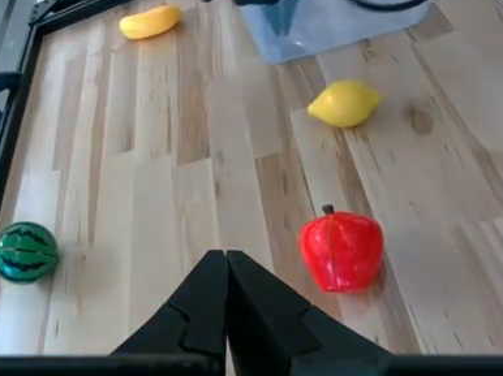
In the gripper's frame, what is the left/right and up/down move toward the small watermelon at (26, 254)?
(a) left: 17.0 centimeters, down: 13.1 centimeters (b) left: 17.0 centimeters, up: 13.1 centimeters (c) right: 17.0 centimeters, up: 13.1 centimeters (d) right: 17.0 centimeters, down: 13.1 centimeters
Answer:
(a)
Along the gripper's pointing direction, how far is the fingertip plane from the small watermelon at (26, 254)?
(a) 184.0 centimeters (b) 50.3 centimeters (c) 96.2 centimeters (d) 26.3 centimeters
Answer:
(d)
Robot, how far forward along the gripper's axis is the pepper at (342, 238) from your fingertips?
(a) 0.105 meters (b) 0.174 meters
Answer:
(b)
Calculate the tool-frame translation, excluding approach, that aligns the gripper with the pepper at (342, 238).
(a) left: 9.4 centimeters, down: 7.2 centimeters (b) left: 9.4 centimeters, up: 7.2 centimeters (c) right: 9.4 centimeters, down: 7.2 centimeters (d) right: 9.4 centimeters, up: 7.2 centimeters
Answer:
(c)
